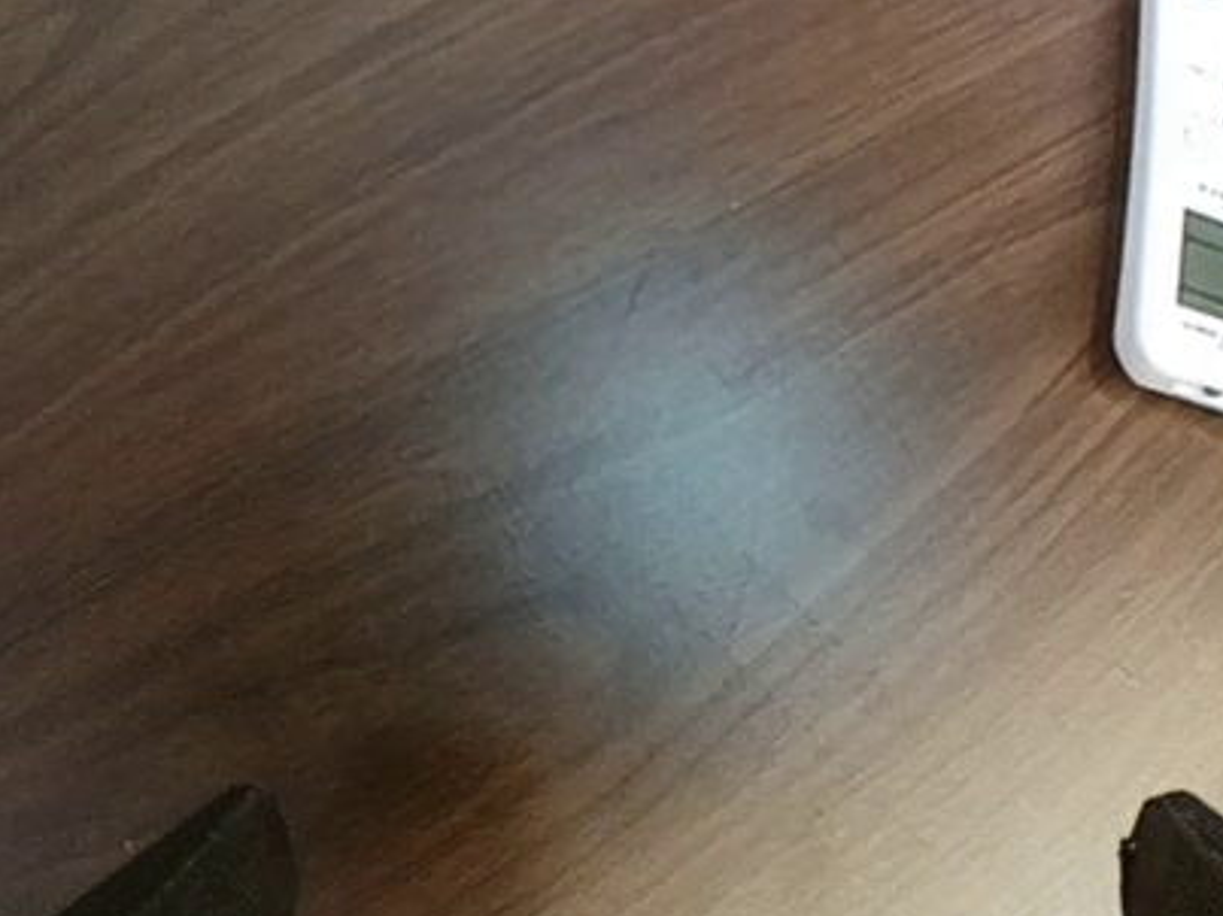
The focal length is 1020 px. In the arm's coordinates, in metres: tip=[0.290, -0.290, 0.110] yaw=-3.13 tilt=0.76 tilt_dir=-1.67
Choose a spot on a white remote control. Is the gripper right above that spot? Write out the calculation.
White remote control: at (1215, 271)
Where the gripper would land: (654, 769)
Error right in the picture ≈ 0.123 m
Error up in the picture ≈ 0.102 m
Picture right, in the arm's axes = (cos(yaw), sin(yaw)) = (cos(-3.13), sin(-3.13)) = (-1.000, -0.012)
Picture up, in the arm's axes = (-sin(yaw), cos(yaw)) = (0.012, -1.000)
Move = error right × picture right + error up × picture up = 0.123 × (-1.000, -0.012) + 0.102 × (0.012, -1.000) = (-0.122, -0.103) m
New position = tip + move = (0.290, -0.290) + (-0.122, -0.103) = (0.168, -0.393) m
Distance to move = √((-0.122)² + (-0.103)²) = 0.160 m
Lined up (within 0.02 m)? 0.160 ≥ 0.02, so no
